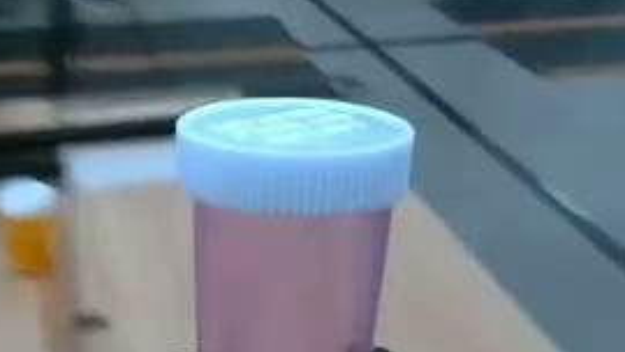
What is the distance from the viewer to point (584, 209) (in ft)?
8.17

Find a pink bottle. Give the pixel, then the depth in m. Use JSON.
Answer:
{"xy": [290, 339], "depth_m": 0.092}

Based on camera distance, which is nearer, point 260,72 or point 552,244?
point 552,244

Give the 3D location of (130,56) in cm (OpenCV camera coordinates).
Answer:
(-75.4, -48.8, 306.5)

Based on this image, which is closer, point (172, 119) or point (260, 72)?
point (172, 119)

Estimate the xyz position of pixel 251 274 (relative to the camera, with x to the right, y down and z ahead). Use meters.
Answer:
(-0.008, 0.012, 0.090)

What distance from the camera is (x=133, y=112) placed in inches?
32.80

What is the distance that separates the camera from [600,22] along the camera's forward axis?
4008mm

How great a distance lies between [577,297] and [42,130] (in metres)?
1.66

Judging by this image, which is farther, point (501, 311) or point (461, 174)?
point (461, 174)

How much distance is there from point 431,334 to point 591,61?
341.8 cm

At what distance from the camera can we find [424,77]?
3231 mm

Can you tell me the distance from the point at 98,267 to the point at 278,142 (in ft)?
1.79

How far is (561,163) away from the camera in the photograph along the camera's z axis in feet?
8.97

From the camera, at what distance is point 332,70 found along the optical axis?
3.19 m

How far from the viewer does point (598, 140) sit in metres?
2.92

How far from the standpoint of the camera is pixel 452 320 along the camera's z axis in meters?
0.41

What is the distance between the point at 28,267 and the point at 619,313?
1782 mm
